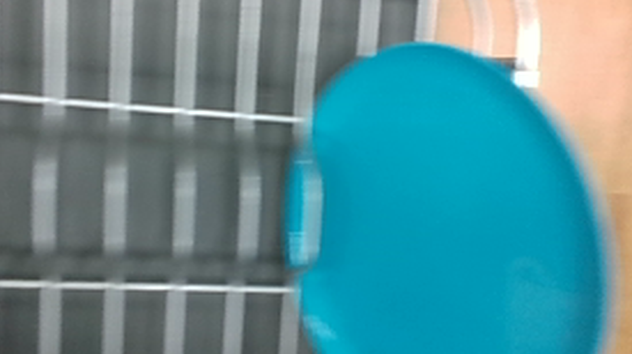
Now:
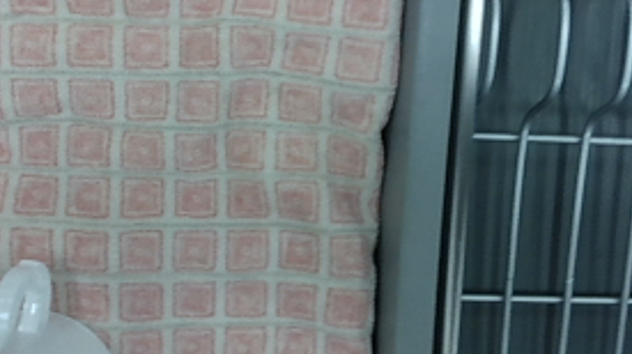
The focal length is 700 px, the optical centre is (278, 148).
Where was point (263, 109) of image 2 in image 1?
out of view
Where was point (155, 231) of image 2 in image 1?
out of view
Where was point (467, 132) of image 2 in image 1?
out of view
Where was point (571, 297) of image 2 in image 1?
out of view
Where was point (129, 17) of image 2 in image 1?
out of view
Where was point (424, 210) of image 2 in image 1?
out of view
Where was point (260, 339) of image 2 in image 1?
out of view
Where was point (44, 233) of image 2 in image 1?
out of view
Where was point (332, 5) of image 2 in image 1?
out of view
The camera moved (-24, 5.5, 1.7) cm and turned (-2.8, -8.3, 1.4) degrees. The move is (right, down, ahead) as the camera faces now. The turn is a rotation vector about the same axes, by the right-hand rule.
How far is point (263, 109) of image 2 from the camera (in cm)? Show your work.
In image 1: out of view, so can't triangulate
Depth ≈ 29.3 cm
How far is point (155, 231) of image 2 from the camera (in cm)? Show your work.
In image 1: out of view, so can't triangulate
Depth ≈ 29.4 cm
